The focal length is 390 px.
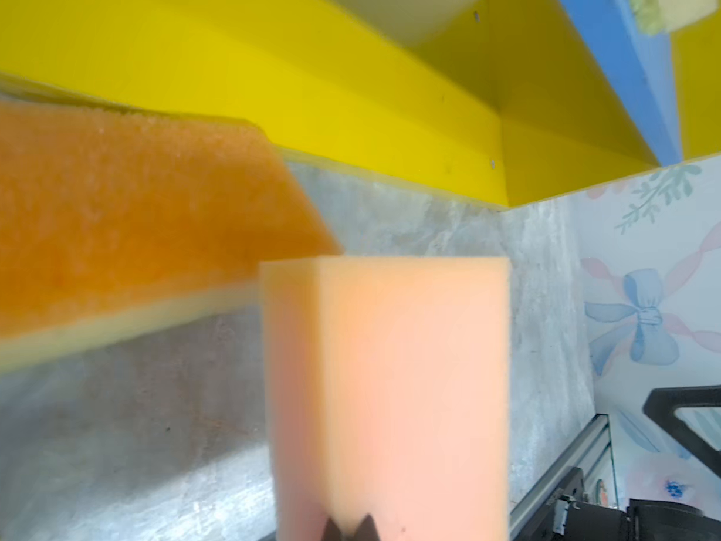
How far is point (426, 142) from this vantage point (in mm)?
297

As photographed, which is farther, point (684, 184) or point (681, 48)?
point (684, 184)

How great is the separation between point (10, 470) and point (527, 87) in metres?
0.434

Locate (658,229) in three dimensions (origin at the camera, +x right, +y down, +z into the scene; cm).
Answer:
(46.0, -5.6, 63.1)

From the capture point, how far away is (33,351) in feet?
0.359

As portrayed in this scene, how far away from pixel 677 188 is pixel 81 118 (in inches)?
29.57

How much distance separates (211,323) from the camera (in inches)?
6.48

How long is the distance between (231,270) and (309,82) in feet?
0.368

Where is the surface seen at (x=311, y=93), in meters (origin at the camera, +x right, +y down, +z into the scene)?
(-0.026, -0.085, 0.213)

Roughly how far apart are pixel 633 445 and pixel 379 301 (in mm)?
756

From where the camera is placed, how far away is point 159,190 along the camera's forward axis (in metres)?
0.139

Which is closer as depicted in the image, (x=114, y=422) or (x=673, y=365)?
(x=114, y=422)

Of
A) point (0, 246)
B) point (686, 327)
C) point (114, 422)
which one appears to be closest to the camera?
point (0, 246)

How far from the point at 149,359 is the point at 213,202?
0.061 meters

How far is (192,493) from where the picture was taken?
0.147m

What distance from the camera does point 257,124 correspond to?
7.24 inches

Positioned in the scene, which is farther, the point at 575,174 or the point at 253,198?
the point at 575,174

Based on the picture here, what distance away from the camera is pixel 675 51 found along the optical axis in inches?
12.68

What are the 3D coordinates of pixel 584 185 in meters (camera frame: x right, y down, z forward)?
(0.196, -0.068, 0.362)

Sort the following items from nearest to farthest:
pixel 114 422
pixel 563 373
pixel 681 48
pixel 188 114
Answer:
pixel 114 422, pixel 188 114, pixel 681 48, pixel 563 373

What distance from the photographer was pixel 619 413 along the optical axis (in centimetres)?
65.4

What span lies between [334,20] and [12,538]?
0.843 feet

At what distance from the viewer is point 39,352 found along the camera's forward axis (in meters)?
0.112
